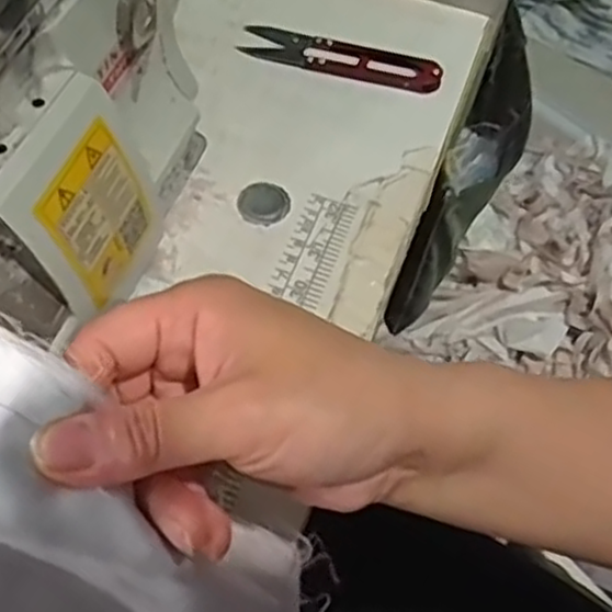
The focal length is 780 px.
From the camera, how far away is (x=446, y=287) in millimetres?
822

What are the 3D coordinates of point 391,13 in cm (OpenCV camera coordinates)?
(5.3, -18.1, 47.9)

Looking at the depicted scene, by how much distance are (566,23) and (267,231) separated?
1.47 m

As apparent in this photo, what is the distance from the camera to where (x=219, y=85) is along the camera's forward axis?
0.44m

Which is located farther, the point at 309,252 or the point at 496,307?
the point at 496,307

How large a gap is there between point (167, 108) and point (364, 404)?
0.716ft

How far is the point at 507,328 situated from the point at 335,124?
0.44 meters

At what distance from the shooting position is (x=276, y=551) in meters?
0.31

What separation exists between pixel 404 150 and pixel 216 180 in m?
0.10

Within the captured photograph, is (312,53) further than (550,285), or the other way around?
(550,285)

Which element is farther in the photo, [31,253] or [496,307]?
[496,307]

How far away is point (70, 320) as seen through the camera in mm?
301

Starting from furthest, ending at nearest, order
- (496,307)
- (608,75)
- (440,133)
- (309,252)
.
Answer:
(608,75) > (496,307) > (440,133) > (309,252)

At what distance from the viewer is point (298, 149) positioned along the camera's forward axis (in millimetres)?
419

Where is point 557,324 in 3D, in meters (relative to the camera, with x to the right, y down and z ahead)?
(0.251, 0.017, 0.801)

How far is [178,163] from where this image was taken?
40.0 cm

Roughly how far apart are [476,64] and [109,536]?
36.6cm

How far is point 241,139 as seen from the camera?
0.42m

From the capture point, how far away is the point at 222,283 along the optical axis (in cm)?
25.9

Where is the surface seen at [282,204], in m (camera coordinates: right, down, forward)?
(-0.012, -0.052, 0.400)

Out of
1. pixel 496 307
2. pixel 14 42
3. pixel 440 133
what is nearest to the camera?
pixel 14 42

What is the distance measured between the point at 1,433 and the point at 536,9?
1.69m

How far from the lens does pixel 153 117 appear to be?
0.38 meters
